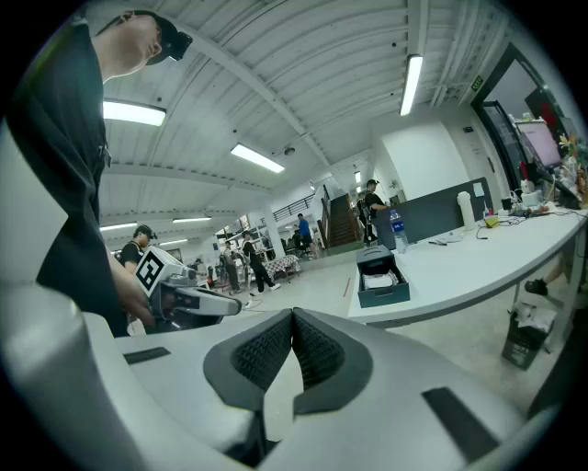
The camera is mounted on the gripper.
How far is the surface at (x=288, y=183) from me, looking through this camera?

Roughly 4.0 metres

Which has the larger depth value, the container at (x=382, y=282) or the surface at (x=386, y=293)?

The container at (x=382, y=282)

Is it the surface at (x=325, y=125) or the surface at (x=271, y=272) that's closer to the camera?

The surface at (x=325, y=125)

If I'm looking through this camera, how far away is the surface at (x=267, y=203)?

Roughly 4.3 metres

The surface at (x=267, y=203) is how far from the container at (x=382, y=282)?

Roughly 4.2 metres

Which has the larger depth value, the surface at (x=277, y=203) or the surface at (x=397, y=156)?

The surface at (x=277, y=203)

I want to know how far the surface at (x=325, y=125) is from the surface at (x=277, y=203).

Roughly 3.0 metres

